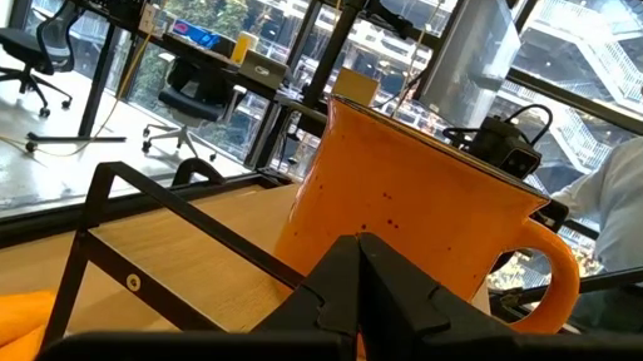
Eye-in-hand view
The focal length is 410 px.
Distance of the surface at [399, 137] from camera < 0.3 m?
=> yes
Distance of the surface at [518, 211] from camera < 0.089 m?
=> no
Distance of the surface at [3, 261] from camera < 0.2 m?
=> no
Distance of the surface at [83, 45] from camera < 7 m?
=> yes
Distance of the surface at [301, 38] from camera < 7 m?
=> yes
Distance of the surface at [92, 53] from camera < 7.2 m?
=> yes
